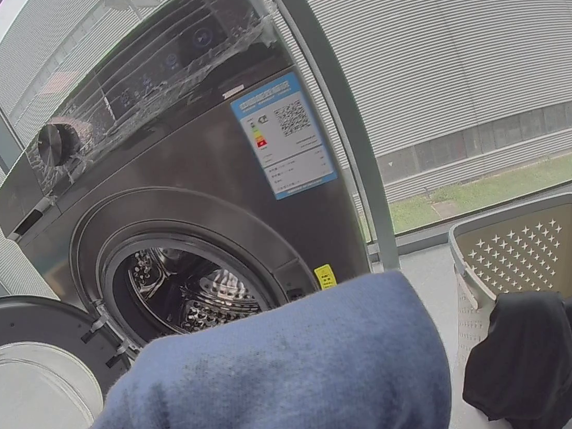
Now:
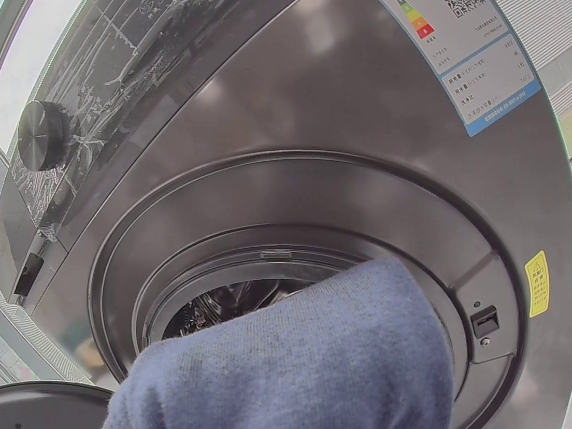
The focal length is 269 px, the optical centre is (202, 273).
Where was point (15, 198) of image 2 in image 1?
[27, 173]
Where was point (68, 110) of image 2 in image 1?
[74, 133]
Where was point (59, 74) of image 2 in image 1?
[69, 111]
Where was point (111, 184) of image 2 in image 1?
[95, 183]
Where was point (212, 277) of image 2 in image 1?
[147, 242]
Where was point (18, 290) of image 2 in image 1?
[17, 230]
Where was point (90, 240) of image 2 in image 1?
[78, 210]
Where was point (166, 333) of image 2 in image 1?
[117, 271]
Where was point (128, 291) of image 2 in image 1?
[97, 243]
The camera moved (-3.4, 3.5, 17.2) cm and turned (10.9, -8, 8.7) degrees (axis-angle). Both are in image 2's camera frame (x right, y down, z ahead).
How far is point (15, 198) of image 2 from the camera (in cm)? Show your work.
Same point in image 1: (27, 173)
Lens distortion: too large to triangulate
Depth by eye: about 25.0 cm
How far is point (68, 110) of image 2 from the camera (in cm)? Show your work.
Same point in image 1: (74, 133)
Lens distortion: too large to triangulate
Depth by eye: about 17.3 cm
